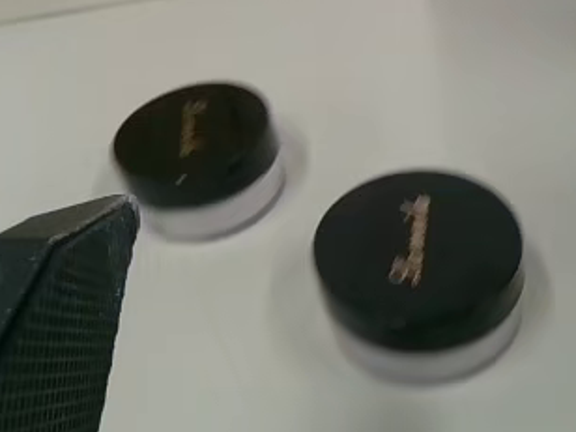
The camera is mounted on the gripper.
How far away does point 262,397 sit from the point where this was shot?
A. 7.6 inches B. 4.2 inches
A. 7.6 inches
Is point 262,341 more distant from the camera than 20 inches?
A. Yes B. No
B. No
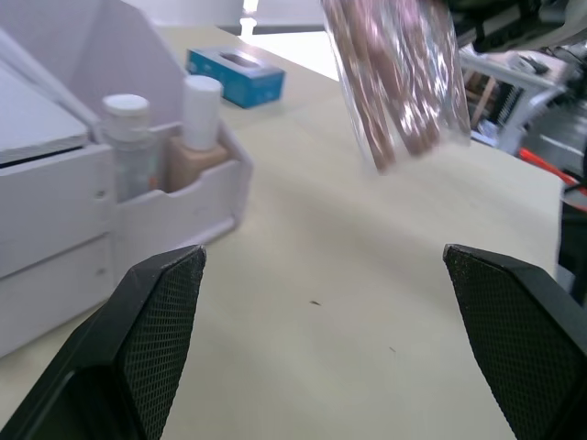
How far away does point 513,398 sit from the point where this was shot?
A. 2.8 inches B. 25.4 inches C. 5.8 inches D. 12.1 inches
A. 2.8 inches
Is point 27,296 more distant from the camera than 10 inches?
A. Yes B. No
B. No
